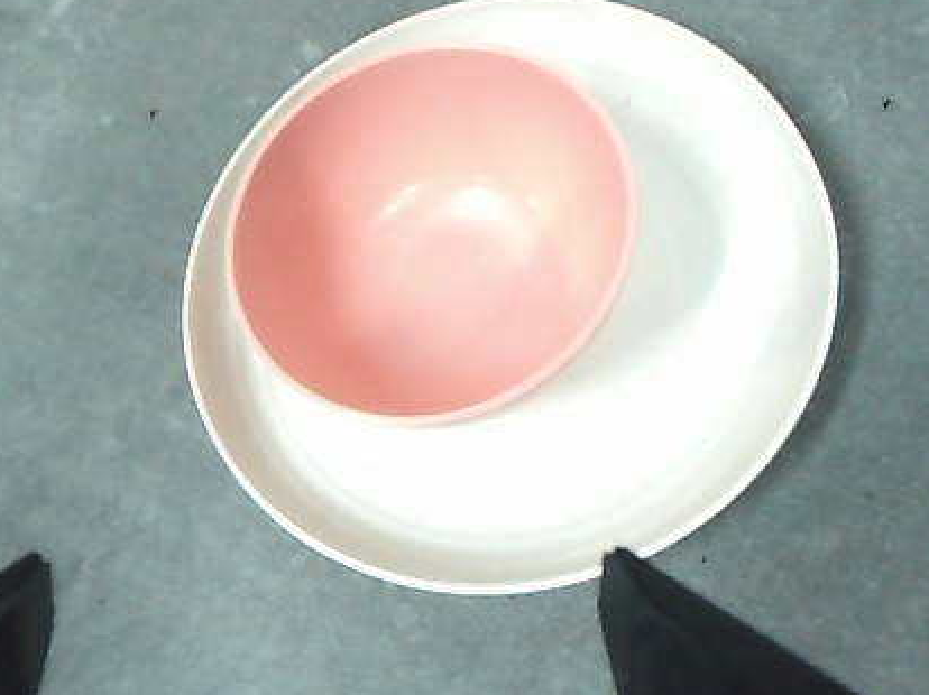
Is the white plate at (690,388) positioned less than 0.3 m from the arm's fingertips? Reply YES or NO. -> YES
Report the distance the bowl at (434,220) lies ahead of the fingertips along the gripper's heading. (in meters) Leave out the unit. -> 0.24
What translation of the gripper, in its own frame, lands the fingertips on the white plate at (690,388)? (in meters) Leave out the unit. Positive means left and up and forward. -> [-0.11, -0.05, 0.18]
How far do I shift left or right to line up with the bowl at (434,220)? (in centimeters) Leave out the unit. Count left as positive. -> -4
